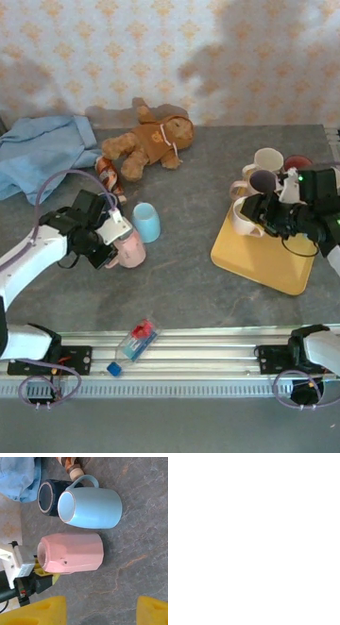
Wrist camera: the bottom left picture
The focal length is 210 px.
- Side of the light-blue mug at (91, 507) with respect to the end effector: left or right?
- left
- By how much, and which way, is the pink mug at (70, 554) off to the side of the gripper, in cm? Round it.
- left by 6 centimeters
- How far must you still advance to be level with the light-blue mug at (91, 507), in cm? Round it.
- 27 centimeters
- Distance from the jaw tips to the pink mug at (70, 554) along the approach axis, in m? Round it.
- 0.25 meters
